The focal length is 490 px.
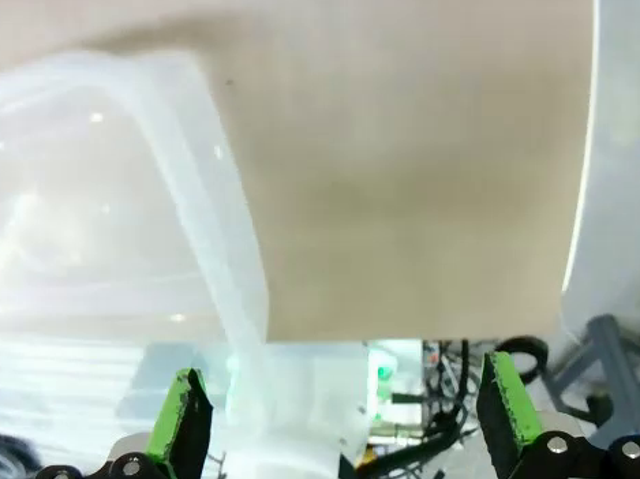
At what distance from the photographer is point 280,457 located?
36.2 centimetres

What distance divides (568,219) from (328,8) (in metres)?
0.174

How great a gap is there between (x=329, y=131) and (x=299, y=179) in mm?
32

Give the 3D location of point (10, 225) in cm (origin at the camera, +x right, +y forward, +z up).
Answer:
(-21.9, 30.4, 1.1)

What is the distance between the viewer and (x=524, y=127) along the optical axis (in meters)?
0.235

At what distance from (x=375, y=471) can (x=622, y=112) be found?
3.444 ft

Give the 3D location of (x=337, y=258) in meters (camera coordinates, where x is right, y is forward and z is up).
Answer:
(0.010, 0.291, -0.011)

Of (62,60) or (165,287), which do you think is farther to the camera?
(165,287)

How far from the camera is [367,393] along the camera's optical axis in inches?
17.82

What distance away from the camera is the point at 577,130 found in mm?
232

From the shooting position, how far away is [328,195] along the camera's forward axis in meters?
0.269

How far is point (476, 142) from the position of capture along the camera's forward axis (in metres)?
0.244

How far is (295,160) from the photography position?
0.260 meters

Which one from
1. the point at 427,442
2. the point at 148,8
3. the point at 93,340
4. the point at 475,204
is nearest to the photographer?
the point at 148,8

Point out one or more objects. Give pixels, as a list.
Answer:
- clear tub (56, 193)

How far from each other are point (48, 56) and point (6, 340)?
0.266m

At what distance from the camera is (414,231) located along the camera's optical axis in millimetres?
276

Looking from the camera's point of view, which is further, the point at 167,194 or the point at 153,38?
the point at 167,194
